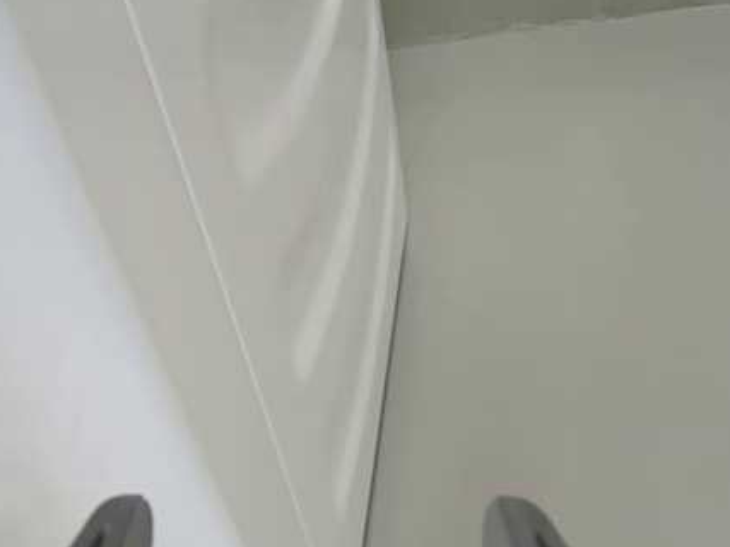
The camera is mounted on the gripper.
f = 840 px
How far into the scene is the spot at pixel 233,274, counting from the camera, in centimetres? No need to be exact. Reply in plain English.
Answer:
The depth of the spot at pixel 233,274 is 27 cm.
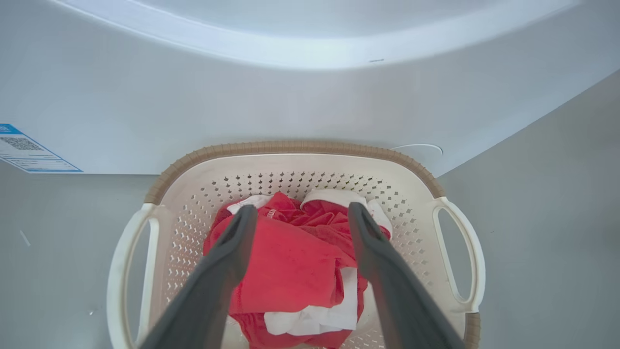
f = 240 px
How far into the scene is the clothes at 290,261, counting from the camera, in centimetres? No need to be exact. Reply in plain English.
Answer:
The depth of the clothes at 290,261 is 23 cm.
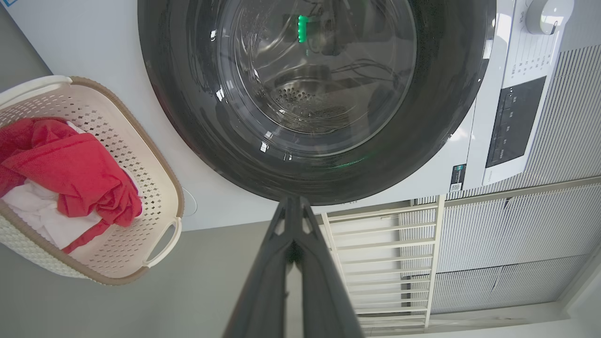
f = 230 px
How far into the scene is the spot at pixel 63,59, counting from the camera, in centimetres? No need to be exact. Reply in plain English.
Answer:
The depth of the spot at pixel 63,59 is 40 cm.
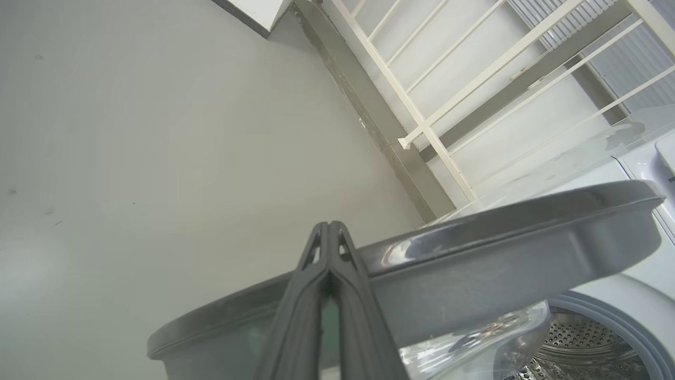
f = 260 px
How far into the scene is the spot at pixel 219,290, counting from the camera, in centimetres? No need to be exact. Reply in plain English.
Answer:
The depth of the spot at pixel 219,290 is 64 cm.
